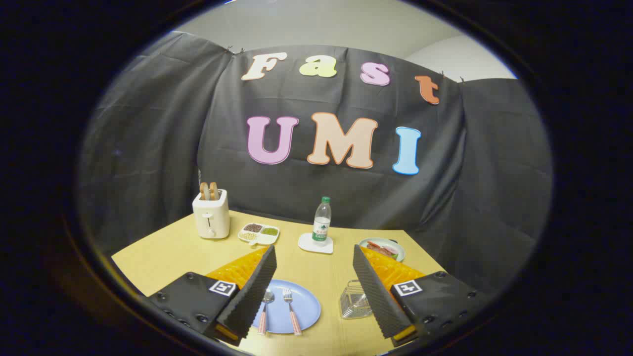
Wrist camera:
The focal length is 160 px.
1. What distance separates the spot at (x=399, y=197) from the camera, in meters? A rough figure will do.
0.81 meters
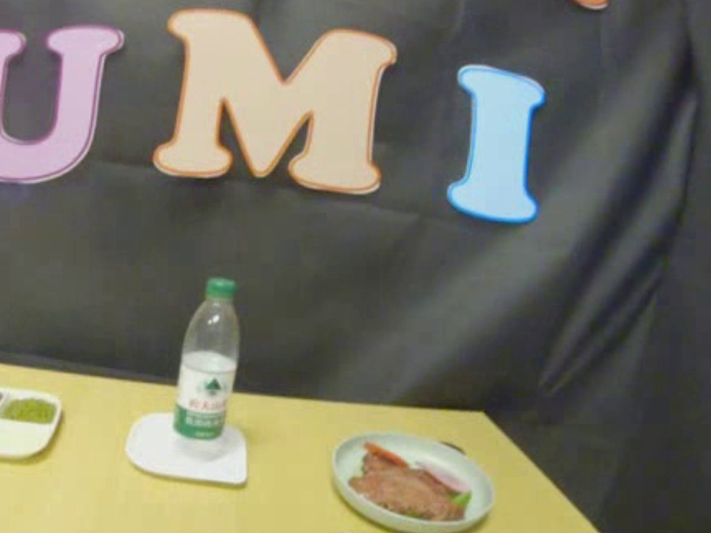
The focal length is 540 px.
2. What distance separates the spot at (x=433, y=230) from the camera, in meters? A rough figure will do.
0.87 meters
